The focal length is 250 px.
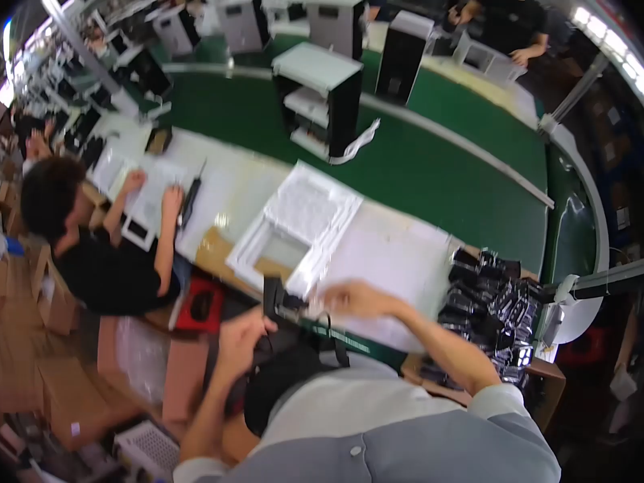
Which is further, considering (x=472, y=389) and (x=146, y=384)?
(x=146, y=384)

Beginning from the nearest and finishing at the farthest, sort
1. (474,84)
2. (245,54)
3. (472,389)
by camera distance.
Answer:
(472,389)
(474,84)
(245,54)

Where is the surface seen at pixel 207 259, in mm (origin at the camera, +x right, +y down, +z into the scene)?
(-359, 55, 721)

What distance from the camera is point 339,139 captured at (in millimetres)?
729

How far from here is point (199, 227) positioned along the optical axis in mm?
787

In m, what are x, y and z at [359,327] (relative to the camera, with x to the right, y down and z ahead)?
(0.108, 0.248, 0.683)

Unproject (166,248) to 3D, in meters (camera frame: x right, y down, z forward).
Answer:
(-0.531, 0.022, 0.730)

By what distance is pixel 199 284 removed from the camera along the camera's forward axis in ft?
3.907

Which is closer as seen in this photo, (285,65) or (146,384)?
(285,65)

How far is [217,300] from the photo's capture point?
134.5 cm

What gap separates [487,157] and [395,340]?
0.791 meters

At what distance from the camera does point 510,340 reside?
1.891ft

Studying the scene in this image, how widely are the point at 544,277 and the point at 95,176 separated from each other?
2233 mm

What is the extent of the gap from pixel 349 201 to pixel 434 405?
540 mm

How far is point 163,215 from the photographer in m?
0.748

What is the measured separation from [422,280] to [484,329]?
0.839 feet

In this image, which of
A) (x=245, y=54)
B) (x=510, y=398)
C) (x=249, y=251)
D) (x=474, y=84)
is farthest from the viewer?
(x=245, y=54)

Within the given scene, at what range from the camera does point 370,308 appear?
0.432 meters

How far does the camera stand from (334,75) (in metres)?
0.488

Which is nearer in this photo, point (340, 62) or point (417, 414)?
point (417, 414)

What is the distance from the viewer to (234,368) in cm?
36.4

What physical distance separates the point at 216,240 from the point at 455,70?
1.395 meters

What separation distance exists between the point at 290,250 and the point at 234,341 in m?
0.396
